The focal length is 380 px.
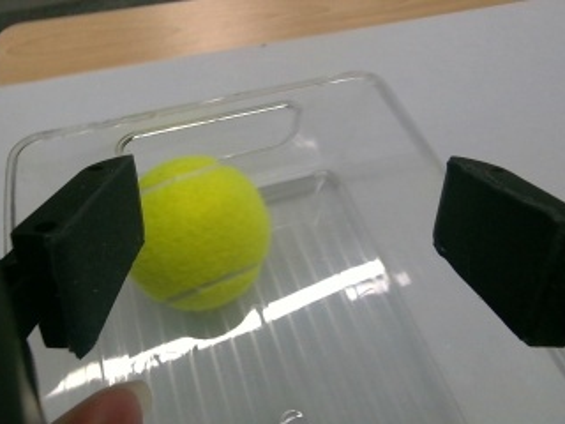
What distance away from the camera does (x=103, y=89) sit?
25.5cm

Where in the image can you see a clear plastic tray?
(384, 352)

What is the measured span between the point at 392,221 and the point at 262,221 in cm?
9.9

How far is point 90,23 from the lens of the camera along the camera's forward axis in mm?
318

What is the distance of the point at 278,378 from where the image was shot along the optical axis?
0.583 ft

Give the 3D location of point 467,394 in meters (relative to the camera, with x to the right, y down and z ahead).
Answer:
(0.088, 0.087, 0.185)

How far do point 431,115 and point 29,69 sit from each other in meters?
0.305

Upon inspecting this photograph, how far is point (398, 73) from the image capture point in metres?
0.296

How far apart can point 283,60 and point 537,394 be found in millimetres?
256

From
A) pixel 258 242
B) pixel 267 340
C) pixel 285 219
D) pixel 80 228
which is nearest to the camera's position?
pixel 80 228

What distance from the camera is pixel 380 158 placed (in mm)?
252

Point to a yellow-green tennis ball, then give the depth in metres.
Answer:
(200, 232), 0.143 metres

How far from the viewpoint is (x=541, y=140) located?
277mm

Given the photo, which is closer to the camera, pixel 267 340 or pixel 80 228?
pixel 80 228

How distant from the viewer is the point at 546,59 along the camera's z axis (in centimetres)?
32.5

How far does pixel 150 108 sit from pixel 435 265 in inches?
7.95

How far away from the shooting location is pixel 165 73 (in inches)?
10.58

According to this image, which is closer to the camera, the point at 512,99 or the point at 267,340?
the point at 267,340

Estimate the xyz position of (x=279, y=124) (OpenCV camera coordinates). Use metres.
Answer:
(-0.002, -0.058, 0.257)
